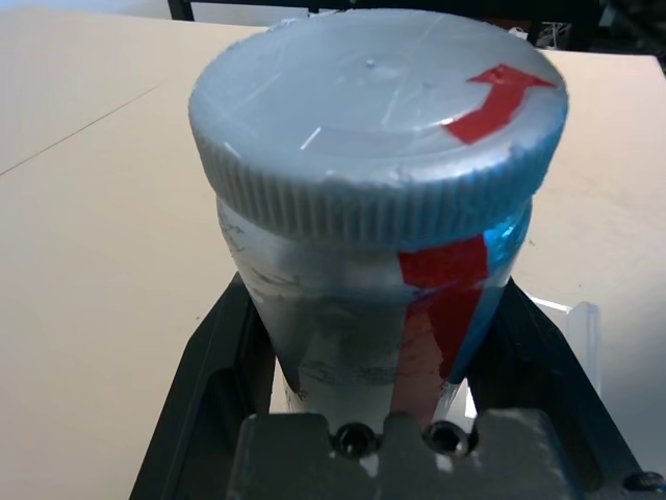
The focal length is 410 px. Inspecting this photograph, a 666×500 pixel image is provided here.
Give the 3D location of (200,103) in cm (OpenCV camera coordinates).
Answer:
(-2.0, -2.2, 6.1)

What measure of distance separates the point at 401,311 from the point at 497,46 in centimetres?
4.6

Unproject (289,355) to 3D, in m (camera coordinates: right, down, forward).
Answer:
(-0.009, 0.021, 0.085)

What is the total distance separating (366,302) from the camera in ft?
0.213

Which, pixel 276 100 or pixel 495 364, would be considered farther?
pixel 495 364

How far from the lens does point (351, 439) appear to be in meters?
0.063

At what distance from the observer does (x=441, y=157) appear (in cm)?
5.2

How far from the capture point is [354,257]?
0.195ft

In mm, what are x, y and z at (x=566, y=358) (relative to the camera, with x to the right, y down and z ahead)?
(44, 20, 77)

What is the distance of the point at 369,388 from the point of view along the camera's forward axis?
0.274 ft

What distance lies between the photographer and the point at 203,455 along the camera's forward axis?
71mm

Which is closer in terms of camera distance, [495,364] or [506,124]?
[506,124]

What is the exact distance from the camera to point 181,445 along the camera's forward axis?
0.067 metres

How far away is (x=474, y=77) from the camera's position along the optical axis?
0.061 meters

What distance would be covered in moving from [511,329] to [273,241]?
5.4 cm

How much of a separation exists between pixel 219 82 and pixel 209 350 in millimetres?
50

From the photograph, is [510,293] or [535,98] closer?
[535,98]

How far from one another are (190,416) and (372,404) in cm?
3.7

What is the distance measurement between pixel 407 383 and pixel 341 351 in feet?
0.058

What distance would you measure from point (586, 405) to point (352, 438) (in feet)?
0.135

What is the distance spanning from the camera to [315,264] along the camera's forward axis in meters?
0.061
